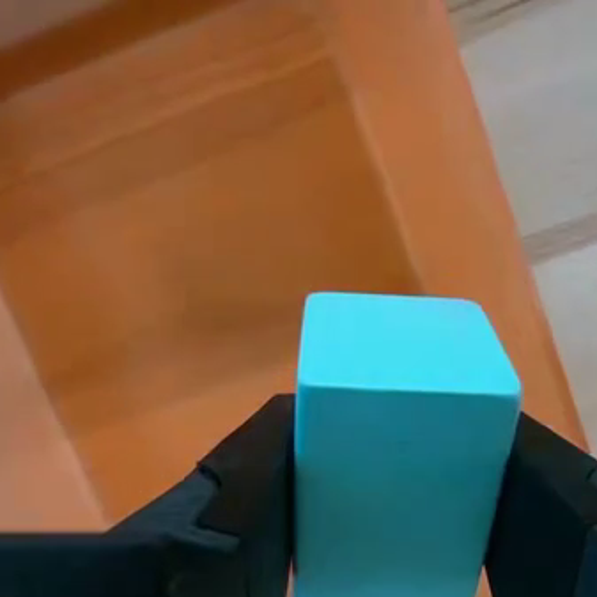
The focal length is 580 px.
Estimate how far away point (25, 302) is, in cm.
15.8
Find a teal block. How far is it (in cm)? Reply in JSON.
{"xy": [406, 410], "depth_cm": 7.5}
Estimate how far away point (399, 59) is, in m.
0.15
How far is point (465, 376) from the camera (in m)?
0.08
